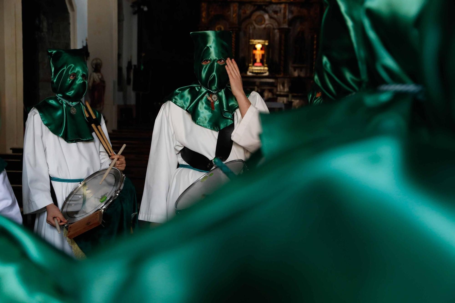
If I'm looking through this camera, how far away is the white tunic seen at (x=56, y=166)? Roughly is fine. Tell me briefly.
Approximately 3.7 meters.
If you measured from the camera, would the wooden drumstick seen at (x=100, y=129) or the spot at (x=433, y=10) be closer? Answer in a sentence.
The spot at (x=433, y=10) is the nearer one.
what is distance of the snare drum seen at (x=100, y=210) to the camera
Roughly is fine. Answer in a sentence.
I'd say 3.2 meters.
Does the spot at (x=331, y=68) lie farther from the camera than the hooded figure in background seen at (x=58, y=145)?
No.
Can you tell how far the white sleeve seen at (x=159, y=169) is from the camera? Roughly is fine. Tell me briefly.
Looks like 3.3 meters.
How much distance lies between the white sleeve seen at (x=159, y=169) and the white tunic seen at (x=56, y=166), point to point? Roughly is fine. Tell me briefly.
About 0.7 meters.
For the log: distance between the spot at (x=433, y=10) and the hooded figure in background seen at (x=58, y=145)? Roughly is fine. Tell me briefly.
Just about 2.6 meters.
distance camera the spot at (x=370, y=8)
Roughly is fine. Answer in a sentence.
I'd say 1.7 meters.
